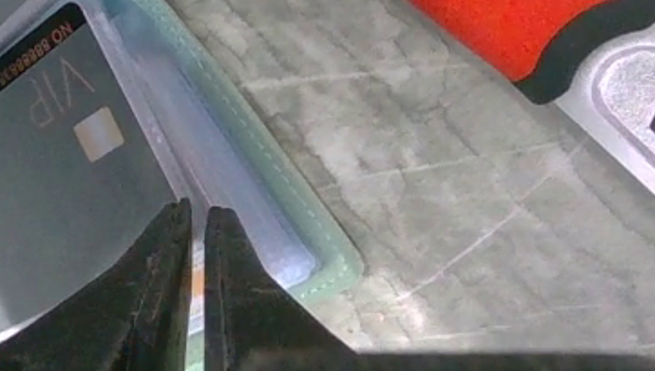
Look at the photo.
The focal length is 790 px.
Of the surface at <156, 0> and the surface at <603, 69>, the more distant from the viewpoint is the surface at <156, 0>.
Relative to the camera, the surface at <134, 230> sits at a depth of 0.16 m.
Along the camera's viewing axis, the surface at <279, 125> is 0.17 m out.
The distance between the camera and the surface at <435, 67> comes out to 0.15 m.
Measured from the camera, the surface at <458, 57> is 0.15 m away.
Going straight from the surface at <435, 67> to the surface at <156, 0> covers 0.06 m.
As the crow flies, the surface at <458, 57> to the surface at <257, 122> is 0.04 m.
A straight line from the surface at <279, 125> to the surface at <134, 230> would be 0.04 m long.
